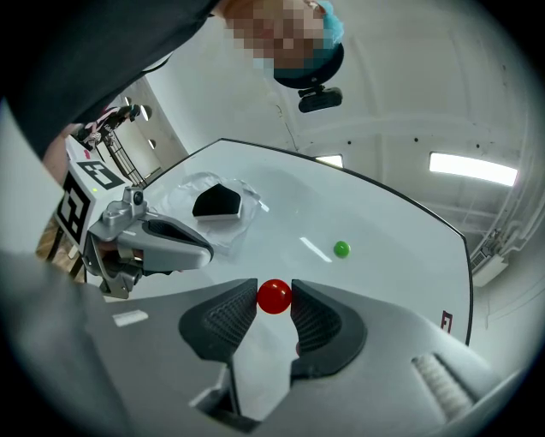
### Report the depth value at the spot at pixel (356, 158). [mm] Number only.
1874

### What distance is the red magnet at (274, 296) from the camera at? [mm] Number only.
106

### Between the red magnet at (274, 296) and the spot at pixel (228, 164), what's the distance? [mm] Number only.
457

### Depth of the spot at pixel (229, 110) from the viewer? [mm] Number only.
1684

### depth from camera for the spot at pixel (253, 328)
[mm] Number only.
159

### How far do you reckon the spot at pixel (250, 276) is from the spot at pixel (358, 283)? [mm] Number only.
189

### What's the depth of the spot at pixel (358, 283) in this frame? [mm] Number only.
186

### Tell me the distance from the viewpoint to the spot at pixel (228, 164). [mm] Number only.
439

